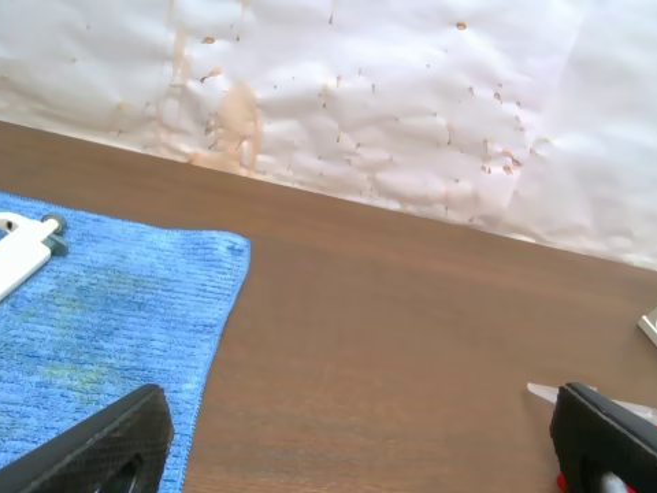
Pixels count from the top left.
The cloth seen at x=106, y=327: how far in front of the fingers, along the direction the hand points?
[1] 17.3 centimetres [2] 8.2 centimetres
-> [1] 17.3 centimetres
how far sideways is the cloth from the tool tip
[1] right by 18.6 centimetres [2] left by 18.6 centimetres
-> [2] left by 18.6 centimetres
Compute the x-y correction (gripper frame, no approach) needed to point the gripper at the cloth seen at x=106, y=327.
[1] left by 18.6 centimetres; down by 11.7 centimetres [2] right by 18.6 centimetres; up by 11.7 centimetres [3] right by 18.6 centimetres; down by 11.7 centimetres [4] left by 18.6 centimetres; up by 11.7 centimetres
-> [1] left by 18.6 centimetres; down by 11.7 centimetres
